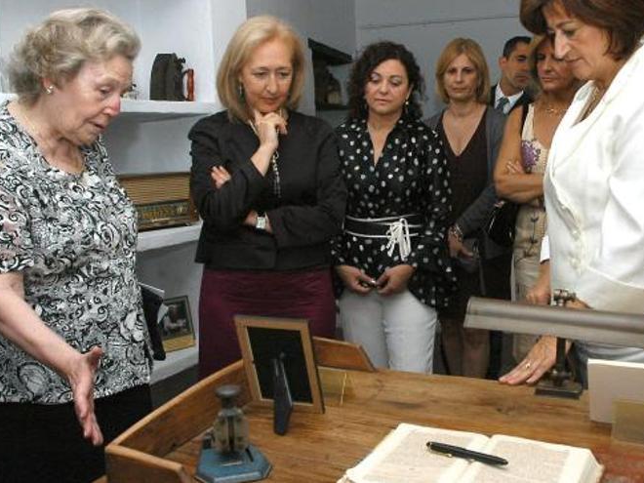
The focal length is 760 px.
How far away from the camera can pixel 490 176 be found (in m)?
3.14

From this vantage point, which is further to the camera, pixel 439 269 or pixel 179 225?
pixel 179 225

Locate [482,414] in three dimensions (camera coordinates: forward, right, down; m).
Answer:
(1.42, 0.30, 0.32)

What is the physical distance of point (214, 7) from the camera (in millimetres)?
3265

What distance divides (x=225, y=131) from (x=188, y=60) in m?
1.13

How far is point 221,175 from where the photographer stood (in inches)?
87.4

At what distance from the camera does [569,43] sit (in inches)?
61.8

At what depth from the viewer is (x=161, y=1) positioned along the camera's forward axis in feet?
10.8

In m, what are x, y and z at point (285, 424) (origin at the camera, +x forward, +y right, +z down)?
(1.37, -0.07, 0.33)

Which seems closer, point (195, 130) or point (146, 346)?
point (146, 346)

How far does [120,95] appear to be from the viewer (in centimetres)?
164

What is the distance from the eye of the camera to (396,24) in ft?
21.0

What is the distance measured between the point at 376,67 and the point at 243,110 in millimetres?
575

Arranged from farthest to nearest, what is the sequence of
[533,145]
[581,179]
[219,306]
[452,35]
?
[452,35]
[533,145]
[219,306]
[581,179]

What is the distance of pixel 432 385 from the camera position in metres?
1.57

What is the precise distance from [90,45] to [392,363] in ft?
4.95

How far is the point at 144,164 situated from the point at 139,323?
5.88ft

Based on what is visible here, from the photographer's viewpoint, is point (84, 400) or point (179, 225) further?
point (179, 225)

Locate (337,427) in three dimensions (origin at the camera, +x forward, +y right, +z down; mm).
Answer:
(1378, 28, 339)

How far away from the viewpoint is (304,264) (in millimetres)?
2283

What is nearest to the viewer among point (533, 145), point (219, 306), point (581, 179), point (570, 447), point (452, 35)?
point (570, 447)

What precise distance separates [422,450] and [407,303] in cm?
134

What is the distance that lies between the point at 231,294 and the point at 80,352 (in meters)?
0.72
